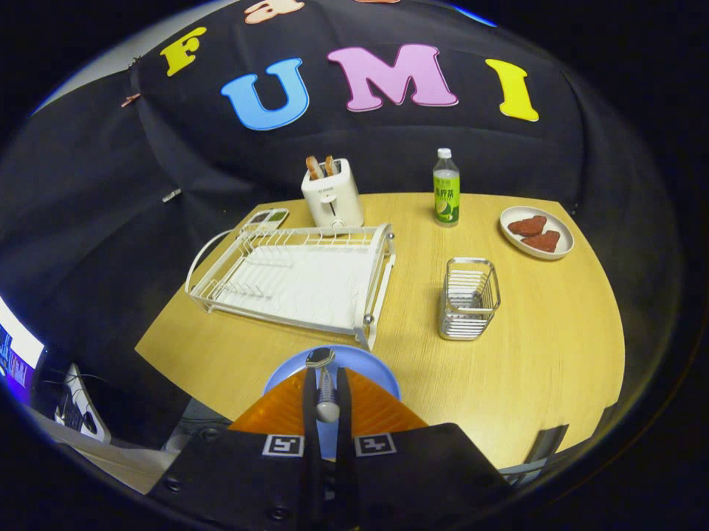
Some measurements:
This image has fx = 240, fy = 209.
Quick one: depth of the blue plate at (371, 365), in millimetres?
333 mm
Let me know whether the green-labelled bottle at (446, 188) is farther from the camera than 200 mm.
yep
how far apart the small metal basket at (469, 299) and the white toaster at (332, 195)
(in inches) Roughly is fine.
15 in
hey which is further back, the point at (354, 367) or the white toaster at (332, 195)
the white toaster at (332, 195)
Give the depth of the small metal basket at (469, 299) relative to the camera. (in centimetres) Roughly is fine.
38 cm
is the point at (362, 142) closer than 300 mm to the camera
nope
